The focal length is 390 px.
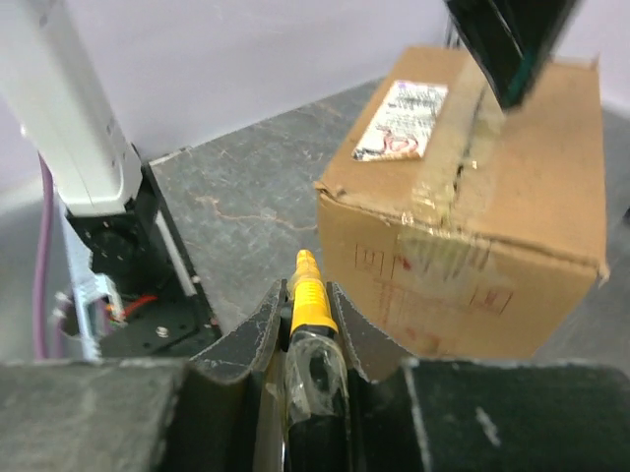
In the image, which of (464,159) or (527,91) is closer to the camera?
(527,91)

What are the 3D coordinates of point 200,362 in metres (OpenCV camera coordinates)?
(-0.022, 0.025, 0.076)

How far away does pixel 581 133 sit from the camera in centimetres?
29.4

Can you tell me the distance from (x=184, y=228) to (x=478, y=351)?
39.0 centimetres

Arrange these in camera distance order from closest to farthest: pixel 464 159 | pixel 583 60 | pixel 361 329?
pixel 361 329
pixel 464 159
pixel 583 60

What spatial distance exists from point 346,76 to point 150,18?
39.3cm

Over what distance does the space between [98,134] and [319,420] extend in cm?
29.8

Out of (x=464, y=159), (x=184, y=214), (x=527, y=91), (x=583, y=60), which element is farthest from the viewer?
(x=583, y=60)

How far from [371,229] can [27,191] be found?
59.4cm

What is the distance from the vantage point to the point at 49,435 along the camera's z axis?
1.21 inches

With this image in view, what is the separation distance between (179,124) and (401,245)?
55.9 centimetres

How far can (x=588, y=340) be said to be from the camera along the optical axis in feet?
1.236

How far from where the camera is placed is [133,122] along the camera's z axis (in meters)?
0.646

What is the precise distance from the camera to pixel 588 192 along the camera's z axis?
0.834 feet

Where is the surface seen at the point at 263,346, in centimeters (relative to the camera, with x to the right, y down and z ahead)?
(-1.1, 2.5, 8.6)

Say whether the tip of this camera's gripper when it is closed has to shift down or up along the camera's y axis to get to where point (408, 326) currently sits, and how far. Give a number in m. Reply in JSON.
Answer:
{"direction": "down", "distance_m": 0.058}

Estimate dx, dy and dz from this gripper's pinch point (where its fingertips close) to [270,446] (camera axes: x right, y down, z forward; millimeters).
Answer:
(-6, 17, -80)

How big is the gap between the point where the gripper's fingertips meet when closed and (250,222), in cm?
38.4

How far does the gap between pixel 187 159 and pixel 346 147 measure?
1.305 feet

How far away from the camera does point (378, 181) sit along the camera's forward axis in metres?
0.278

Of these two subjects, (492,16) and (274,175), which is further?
(274,175)

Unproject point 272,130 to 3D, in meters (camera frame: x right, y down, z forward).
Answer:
(-0.070, -0.184, 0.662)

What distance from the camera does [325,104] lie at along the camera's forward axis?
0.701 m

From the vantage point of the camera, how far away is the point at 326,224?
0.942 ft

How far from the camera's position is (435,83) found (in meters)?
0.362

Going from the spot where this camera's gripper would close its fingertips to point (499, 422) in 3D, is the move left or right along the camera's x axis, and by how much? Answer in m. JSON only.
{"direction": "right", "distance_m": 0.017}

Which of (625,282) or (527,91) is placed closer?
(527,91)
